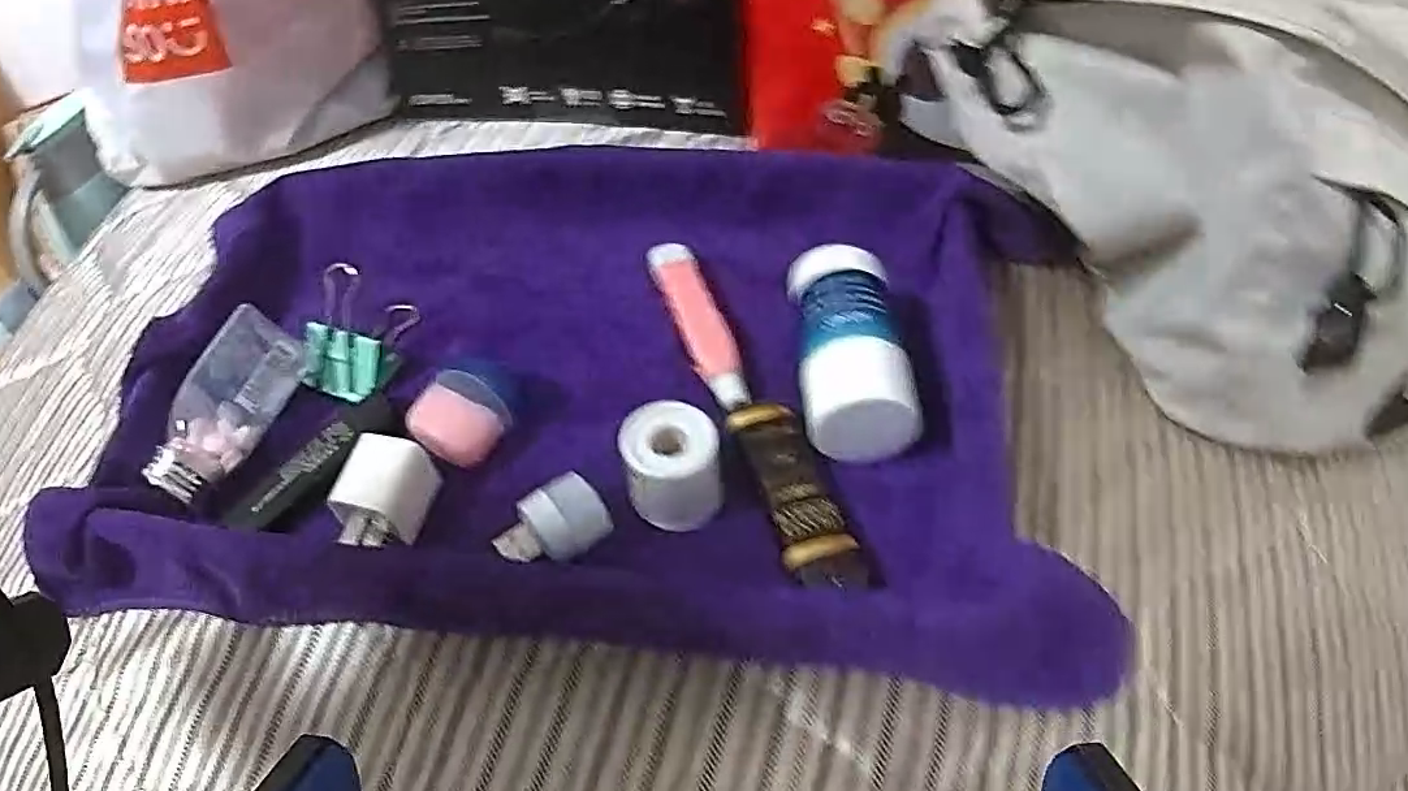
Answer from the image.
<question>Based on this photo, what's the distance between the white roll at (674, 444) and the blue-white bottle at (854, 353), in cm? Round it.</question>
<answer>~7 centimetres</answer>
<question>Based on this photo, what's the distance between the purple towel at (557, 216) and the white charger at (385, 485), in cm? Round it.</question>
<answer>~16 centimetres</answer>
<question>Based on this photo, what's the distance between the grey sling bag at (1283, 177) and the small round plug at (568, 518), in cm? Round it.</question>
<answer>~25 centimetres</answer>
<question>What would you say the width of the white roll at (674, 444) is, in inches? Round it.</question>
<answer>~1 inch</answer>
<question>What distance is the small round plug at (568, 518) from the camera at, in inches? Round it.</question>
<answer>~10 inches</answer>
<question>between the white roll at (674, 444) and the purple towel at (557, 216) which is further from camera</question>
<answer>the purple towel</answer>
